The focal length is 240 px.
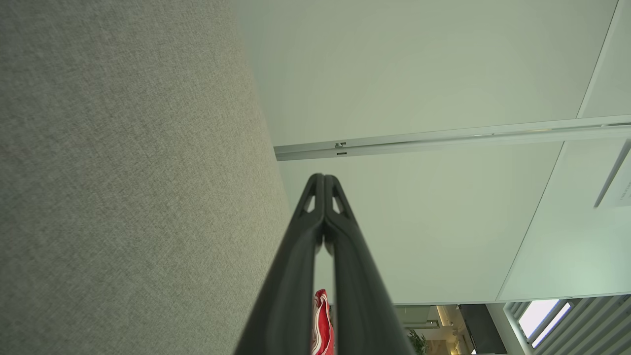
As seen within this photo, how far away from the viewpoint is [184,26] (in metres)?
0.204

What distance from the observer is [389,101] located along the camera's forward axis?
70.9cm

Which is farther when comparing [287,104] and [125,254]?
[287,104]

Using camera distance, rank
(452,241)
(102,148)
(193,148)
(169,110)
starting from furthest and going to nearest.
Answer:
(452,241) > (193,148) > (169,110) > (102,148)

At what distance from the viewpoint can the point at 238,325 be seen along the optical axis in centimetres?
26.3

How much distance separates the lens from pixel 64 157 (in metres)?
0.117

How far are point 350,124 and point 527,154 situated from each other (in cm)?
58.3

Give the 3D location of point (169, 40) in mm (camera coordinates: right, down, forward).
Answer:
(-114, -103, 187)

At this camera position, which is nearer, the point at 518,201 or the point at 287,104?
the point at 287,104

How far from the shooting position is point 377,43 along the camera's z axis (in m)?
0.630

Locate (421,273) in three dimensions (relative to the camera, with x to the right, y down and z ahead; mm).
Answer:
(496, 476, 1096)

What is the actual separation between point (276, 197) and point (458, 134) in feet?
2.082

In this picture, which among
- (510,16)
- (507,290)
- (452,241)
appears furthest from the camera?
(507,290)

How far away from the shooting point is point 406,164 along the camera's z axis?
82.0cm

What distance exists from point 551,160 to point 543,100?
0.737 feet

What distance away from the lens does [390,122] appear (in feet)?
2.440

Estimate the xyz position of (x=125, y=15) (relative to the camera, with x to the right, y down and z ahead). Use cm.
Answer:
(-12.2, -10.1, 15.1)

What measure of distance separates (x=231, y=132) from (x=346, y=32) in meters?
0.503

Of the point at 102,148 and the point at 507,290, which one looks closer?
the point at 102,148

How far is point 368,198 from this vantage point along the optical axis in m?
0.907

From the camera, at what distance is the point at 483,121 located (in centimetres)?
71.8

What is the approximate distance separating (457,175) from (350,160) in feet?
1.219

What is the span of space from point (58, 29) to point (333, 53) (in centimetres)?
61.8
